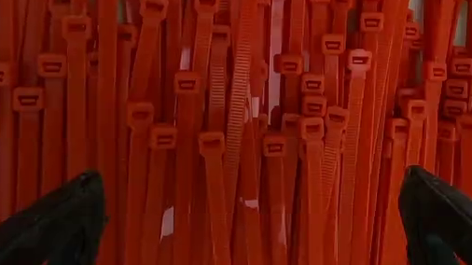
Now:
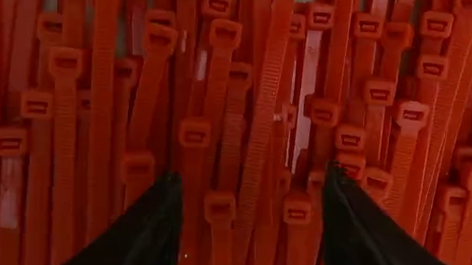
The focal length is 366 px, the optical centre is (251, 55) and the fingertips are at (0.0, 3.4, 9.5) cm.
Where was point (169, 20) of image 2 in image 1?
out of view
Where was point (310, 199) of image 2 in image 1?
[284, 134]
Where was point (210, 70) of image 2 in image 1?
[196, 31]
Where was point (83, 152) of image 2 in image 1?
[92, 105]
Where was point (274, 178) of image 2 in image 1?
[254, 118]
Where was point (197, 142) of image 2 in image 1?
[189, 89]
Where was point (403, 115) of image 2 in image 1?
[352, 60]
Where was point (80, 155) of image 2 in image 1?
[90, 107]
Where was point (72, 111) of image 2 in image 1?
[82, 69]
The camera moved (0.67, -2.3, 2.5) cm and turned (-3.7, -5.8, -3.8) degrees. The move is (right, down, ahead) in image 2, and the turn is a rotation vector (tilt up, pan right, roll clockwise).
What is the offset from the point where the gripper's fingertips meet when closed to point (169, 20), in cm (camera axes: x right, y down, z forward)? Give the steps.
Match in image 1: out of view, so can't triangulate
Depth ≈ 10.8 cm
Right of the camera = (x − centre x) × depth ÷ focal length = (169 − 251) × 10.8 ÷ 366 = -2.4 cm
Down from the camera = (y − centre y) × depth ÷ focal length = (20 − 55) × 10.8 ÷ 366 = -1.0 cm
Offset = (right, down, depth) − fingertips = (-2.4, -1.0, 10.8) − (0.0, 3.4, 9.5) = (-2.4, -4.4, 1.3) cm
Would the fingertips close on that exact spot? no
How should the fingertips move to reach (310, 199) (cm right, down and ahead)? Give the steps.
Match in image 1: (284, 134)
Lens distortion: small
With the camera's turn undone = (284, 134) rotated by (3.7, 5.8, 3.8) degrees = (317, 114)
Parallax in y = 114 − 199 = -85 px
Pixels from centre = 114 − 55 = 59 px
Depth = (focal length × move down − pixels from centre × move ahead) ÷ parallax = (366 × (-2.3) − 59 × 2.5) ÷ (-85) = (-841.8 − 147.5) ÷ (-85) = -989.3 ÷ (-85) = 11.6 cm
Right of the camera = (x − centre x) × depth ÷ focal length = (310 − 251) × 11.6 ÷ 366 = 1.9 cm
Down from the camera = (y − centre y) × depth ÷ focal length = (199 − 55) × 11.6 ÷ 366 = 4.6 cm
Offset = (right, down, depth) − fingertips = (1.9, 4.6, 11.6) − (0.0, 3.4, 9.5) = (1.9, 1.2, 2.1) cm
Would the fingertips close on that exact spot? no
